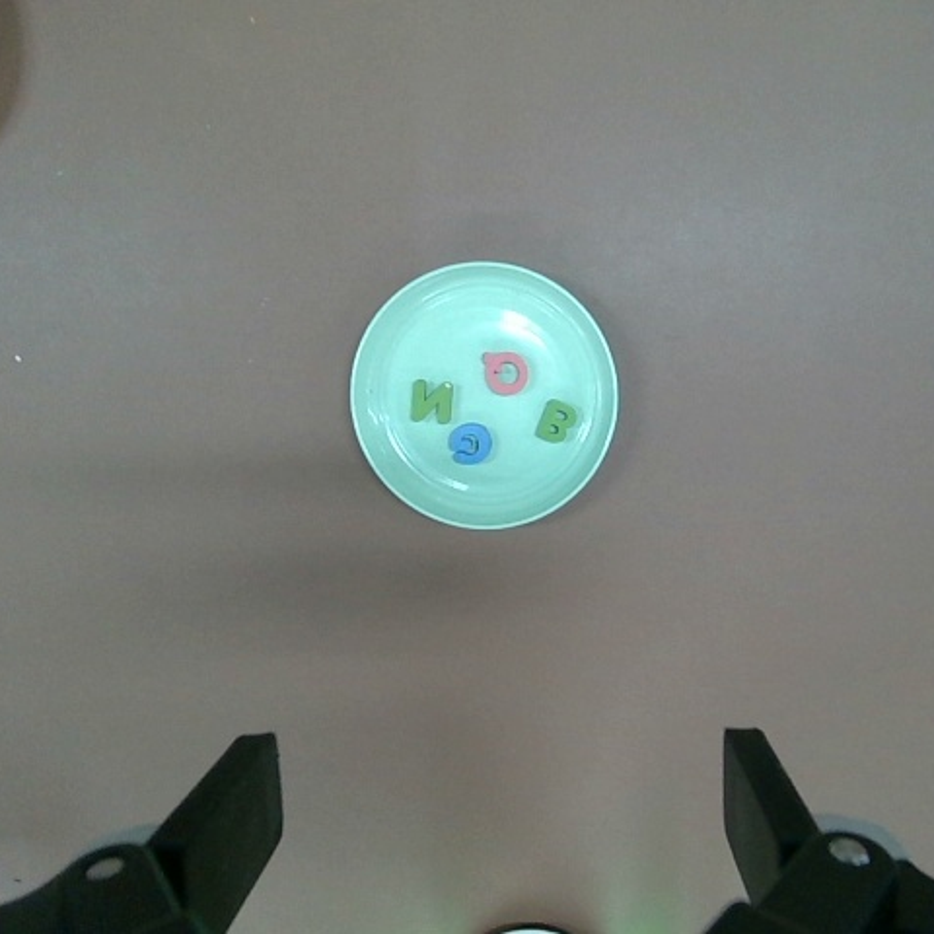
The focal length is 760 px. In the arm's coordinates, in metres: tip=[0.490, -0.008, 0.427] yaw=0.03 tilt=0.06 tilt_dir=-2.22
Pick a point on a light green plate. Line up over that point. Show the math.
Light green plate: at (394, 341)
Going straight down, the gripper lands at: (552, 458)
Offset right in the image ≈ -0.117 m
Offset up in the image ≈ 0.092 m
Image right, in the arm's axes = (cos(yaw), sin(yaw)) = (cos(0.03), sin(0.03)) = (1.000, 0.030)
Image up, in the arm's axes = (-sin(yaw), cos(yaw)) = (-0.030, 1.000)
Move = offset right × image right + offset up × image up = -0.117 × (1.000, 0.030) + 0.092 × (-0.030, 1.000) = (-0.120, 0.088) m
Goal = tip + move = (0.490, -0.008) + (-0.120, 0.088) = (0.370, 0.080) m
Distance to move = √((-0.120)² + 0.088²) = 0.149 m
Lined up before moving (within 0.02 m)? 0.149 ≥ 0.02, so no
